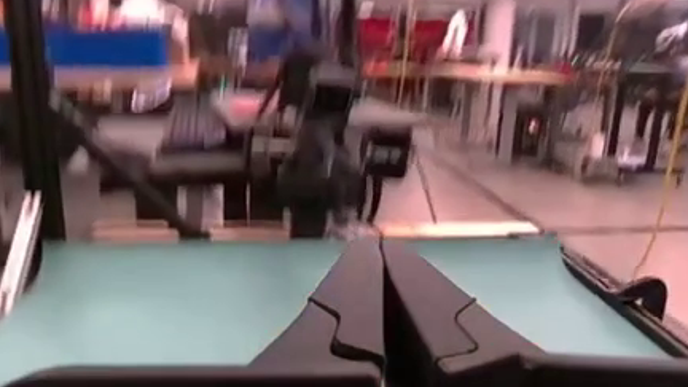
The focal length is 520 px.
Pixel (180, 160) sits 37.7in from the camera.
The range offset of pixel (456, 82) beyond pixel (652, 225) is 32.9in.
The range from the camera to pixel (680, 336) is 23.0in.
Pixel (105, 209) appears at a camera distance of 31.3in.
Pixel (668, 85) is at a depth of 145.2in.
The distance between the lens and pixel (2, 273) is 24.3in.
